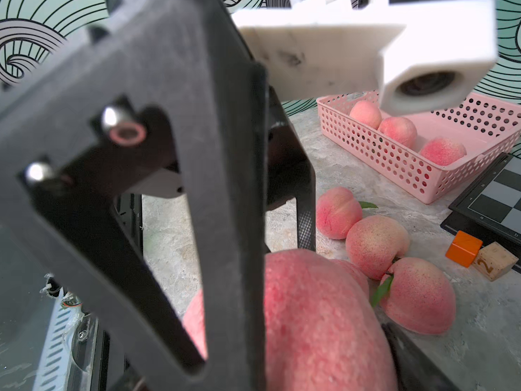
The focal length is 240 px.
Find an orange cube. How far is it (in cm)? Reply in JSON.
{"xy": [466, 245], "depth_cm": 31.8}
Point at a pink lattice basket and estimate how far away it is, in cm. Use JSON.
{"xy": [487, 123], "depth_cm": 48.9}
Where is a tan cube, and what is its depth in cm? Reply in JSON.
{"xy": [494, 262], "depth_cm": 29.7}
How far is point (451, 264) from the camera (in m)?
0.333
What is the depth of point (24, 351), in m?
0.328
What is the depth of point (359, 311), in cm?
7.6
